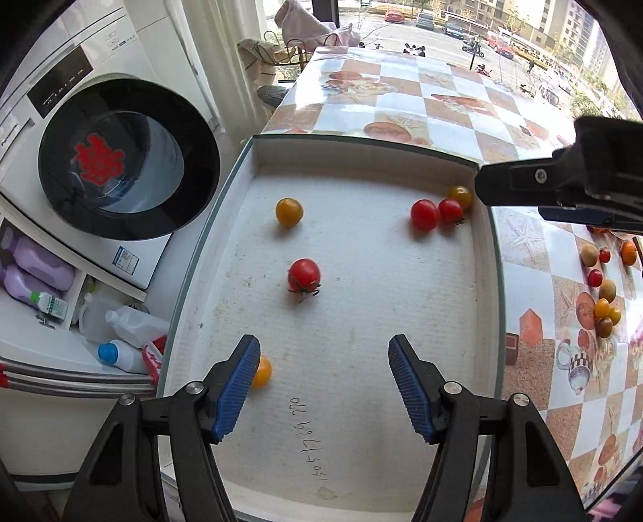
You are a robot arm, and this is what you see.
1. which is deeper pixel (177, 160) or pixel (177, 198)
Pixel (177, 198) is the more distant one.
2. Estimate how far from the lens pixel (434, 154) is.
Estimated at 18.1 cm.
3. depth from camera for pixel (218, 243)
Around 18.2 cm.
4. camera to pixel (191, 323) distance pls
Close to 15.8 cm.
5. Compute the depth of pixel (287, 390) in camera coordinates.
Roughly 14.8 cm.
